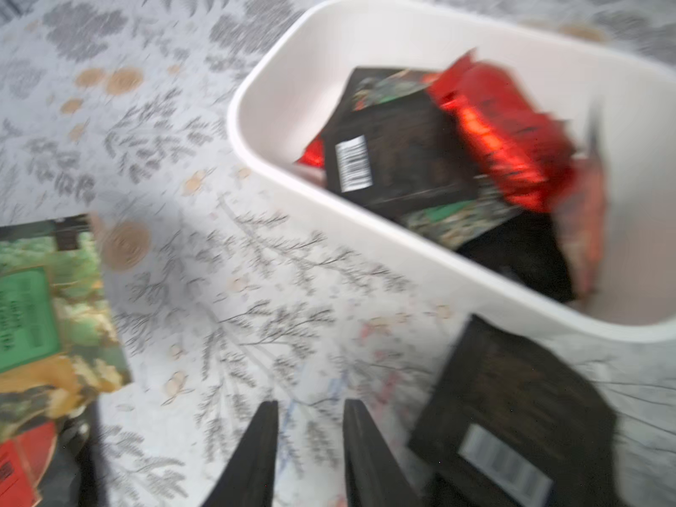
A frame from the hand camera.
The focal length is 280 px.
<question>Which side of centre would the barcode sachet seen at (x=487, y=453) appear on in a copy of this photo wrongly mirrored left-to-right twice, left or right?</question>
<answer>right</answer>
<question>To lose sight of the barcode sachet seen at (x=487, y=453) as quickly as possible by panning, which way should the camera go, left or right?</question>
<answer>left</answer>
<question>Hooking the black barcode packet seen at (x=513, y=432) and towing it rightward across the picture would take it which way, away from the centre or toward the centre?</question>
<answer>away from the centre</answer>
